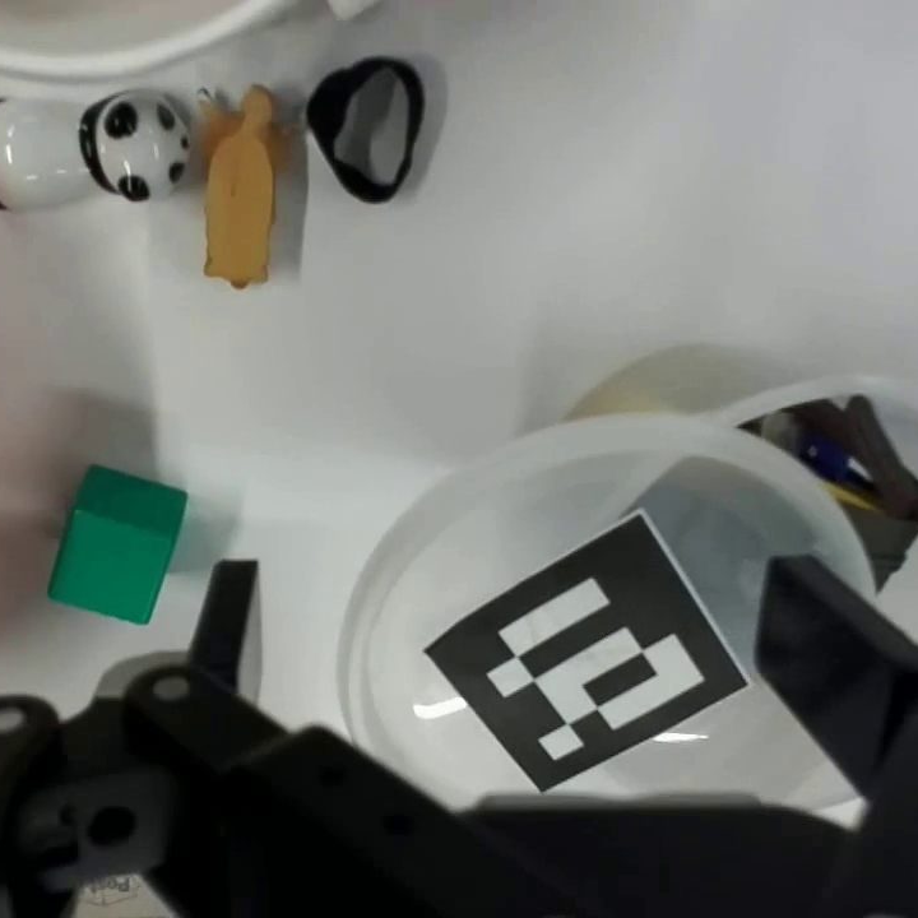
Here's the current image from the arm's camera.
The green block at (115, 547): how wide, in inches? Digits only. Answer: 1
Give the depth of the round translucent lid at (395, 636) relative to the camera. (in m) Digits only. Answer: 0.22
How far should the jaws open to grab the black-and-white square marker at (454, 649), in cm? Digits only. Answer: 6
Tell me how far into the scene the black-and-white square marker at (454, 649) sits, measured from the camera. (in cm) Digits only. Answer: 22
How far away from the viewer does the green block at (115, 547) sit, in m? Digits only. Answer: 0.25
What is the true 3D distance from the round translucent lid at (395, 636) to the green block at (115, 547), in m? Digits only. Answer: 0.08
